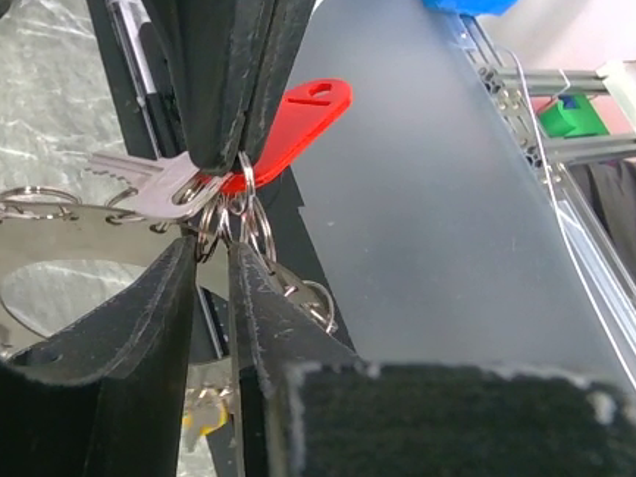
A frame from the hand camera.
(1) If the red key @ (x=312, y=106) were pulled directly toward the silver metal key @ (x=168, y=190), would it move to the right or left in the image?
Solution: Left.
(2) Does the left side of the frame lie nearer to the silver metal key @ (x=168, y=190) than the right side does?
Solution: Yes.
